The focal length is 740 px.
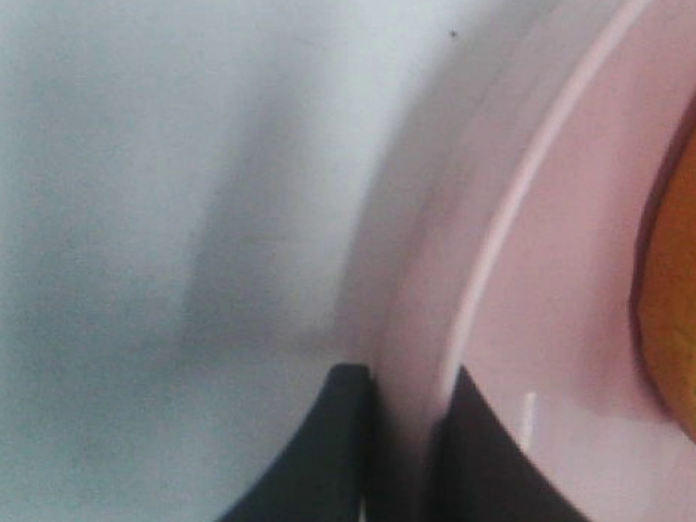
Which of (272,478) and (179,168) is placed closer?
(272,478)

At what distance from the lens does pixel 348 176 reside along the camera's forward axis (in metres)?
0.136

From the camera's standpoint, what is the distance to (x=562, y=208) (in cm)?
14.8

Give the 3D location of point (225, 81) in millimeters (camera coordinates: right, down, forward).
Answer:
(-20, -29, 122)

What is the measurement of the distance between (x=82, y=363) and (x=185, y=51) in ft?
0.167

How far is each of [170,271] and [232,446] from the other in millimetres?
34

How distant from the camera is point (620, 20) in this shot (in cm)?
9.7

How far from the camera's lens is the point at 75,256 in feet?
0.378

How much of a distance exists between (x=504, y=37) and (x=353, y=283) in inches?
2.32

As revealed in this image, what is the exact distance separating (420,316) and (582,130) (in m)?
0.062

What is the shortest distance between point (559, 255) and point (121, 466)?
0.091 m

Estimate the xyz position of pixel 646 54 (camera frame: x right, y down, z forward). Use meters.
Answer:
(0.060, -0.042, 0.146)

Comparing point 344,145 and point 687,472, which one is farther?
point 687,472

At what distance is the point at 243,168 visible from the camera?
0.413ft

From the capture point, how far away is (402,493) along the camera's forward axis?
0.102 m

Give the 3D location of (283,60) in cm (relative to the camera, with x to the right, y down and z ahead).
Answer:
(-1.1, -3.4, 12.6)

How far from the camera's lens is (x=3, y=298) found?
112 mm

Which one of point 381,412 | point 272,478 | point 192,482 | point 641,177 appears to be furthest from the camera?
point 641,177

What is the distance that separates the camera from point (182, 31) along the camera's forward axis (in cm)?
11.7

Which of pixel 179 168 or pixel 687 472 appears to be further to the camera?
pixel 687 472

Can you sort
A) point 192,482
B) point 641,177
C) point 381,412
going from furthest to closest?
point 641,177 > point 192,482 > point 381,412

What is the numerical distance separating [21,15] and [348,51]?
52mm

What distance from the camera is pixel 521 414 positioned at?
153 millimetres
